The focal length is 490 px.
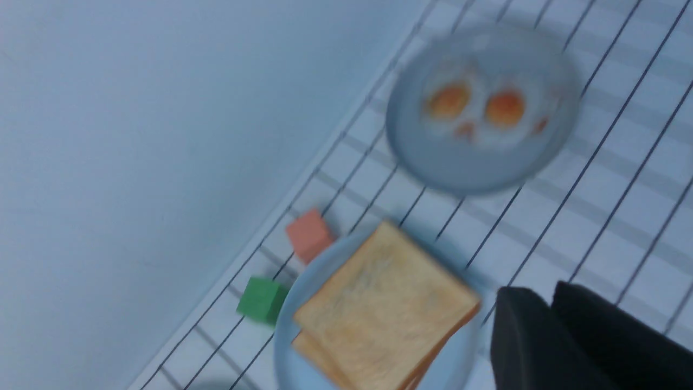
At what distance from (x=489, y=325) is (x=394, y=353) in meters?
0.10

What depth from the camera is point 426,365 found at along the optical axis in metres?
0.43

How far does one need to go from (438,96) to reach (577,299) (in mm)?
528

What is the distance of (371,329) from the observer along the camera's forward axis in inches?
17.43

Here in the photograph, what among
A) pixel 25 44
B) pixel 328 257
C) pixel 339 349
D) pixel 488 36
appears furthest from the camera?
pixel 488 36

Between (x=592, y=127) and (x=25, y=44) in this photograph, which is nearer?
(x=25, y=44)

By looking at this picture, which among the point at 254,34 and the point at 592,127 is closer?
the point at 254,34

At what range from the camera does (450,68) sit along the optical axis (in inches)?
25.03

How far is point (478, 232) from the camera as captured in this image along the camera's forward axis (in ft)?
1.68

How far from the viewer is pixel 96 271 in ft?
1.43

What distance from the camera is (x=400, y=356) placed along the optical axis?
1.384ft

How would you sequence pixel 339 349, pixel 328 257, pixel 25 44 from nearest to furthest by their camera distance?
pixel 25 44
pixel 339 349
pixel 328 257

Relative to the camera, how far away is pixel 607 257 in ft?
1.53

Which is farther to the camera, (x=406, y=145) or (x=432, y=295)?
(x=406, y=145)

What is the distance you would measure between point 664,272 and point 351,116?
37.4cm

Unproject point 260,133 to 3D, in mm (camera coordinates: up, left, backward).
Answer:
(64, 90, -513)

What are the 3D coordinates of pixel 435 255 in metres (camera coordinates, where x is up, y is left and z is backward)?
(-0.063, -0.093, -0.510)

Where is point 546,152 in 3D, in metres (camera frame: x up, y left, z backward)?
(0.046, -0.218, -0.534)

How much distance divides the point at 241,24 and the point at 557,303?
389mm

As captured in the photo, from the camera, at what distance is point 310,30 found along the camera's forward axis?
50.0 centimetres

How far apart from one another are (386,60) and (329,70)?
10.5 centimetres

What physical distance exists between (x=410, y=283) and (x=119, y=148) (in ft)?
0.90

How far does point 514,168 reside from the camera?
0.54 m
